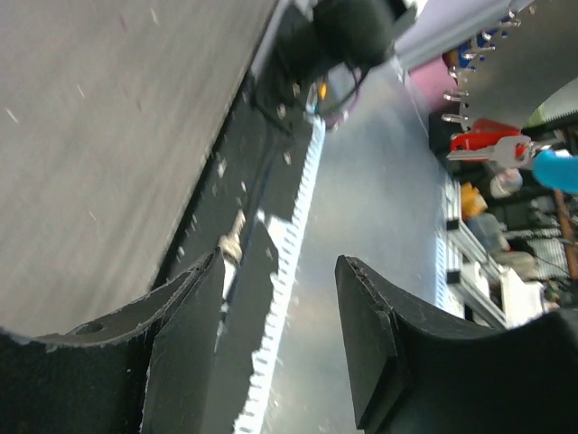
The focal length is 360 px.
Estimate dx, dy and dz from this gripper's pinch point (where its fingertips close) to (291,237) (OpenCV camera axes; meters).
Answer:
(0.005, 0.001, 0.229)

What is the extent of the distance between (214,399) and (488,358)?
0.27 metres

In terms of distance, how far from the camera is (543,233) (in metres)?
3.12

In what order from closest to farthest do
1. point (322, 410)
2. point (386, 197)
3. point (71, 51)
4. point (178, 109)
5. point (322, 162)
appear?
point (71, 51) < point (178, 109) < point (322, 410) < point (322, 162) < point (386, 197)

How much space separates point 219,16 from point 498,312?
2.507 feet

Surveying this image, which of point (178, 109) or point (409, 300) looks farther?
point (178, 109)

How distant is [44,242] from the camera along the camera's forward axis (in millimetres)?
220

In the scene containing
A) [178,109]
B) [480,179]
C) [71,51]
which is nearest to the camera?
[71,51]

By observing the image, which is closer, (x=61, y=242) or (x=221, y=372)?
(x=61, y=242)

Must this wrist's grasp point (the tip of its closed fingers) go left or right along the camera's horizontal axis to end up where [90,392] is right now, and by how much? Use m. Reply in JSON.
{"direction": "left", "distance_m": 0.027}

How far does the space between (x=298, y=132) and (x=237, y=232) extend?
0.16 metres

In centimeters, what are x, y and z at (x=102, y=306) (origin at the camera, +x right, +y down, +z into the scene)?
(-12.6, 5.9, 23.7)

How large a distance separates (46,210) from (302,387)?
0.879 ft

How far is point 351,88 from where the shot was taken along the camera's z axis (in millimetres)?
549

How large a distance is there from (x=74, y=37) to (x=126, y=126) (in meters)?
0.07

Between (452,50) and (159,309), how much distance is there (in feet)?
2.52

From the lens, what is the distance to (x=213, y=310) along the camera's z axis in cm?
12.9

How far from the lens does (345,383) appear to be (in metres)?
0.39

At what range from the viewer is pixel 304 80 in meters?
0.43

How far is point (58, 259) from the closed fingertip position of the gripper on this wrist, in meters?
0.16

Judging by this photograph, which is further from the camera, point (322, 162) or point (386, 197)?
point (386, 197)

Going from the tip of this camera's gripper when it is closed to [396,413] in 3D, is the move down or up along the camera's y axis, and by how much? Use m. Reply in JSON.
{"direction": "down", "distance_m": 0.025}

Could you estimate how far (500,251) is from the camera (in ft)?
11.57

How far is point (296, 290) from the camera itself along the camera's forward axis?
0.37 m

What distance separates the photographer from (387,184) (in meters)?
0.56

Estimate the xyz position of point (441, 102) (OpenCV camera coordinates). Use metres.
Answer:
(0.329, -0.253, 0.766)

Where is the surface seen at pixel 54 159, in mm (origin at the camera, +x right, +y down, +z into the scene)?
(-157, -40, 235)
